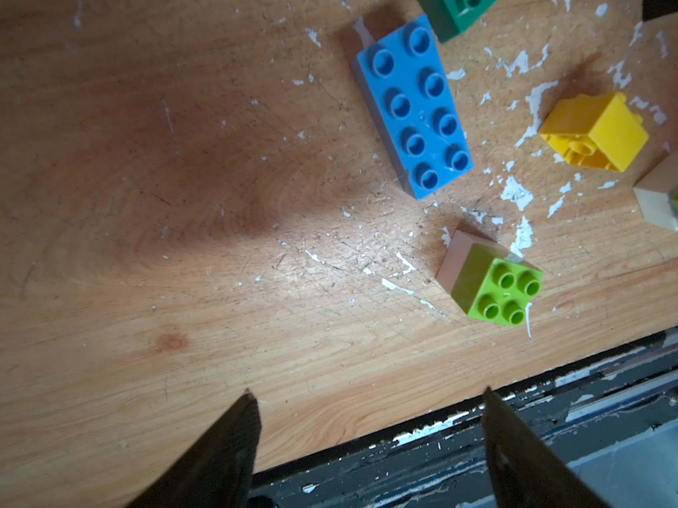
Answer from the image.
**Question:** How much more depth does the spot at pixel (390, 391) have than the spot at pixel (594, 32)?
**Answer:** Around 0.071 metres.

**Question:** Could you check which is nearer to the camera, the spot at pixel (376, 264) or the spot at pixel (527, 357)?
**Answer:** The spot at pixel (376, 264).

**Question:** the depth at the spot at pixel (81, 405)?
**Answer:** Around 0.175 metres.

